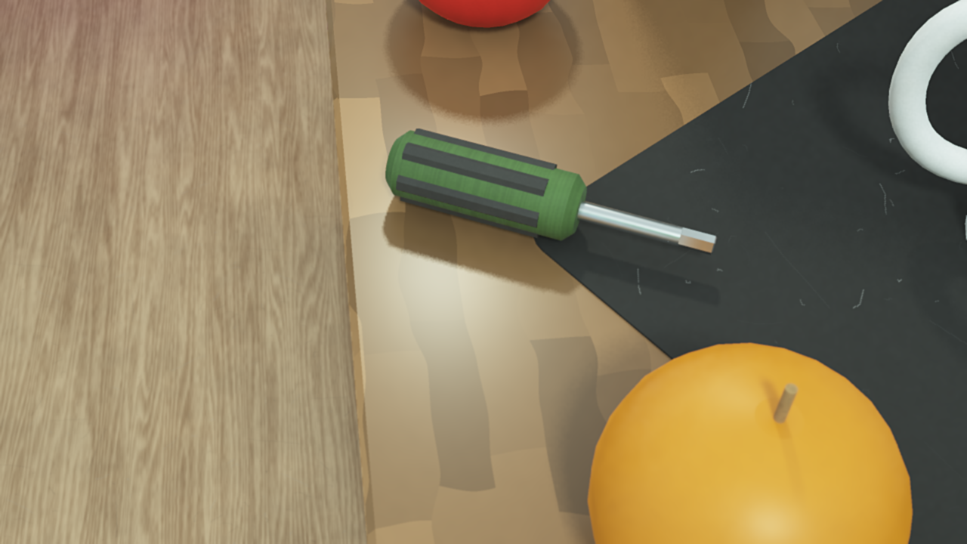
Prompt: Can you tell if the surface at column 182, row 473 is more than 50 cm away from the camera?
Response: yes

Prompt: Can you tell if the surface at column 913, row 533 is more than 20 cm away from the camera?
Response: yes

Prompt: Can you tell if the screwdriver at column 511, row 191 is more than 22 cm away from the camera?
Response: yes

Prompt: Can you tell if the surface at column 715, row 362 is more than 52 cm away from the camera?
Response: no

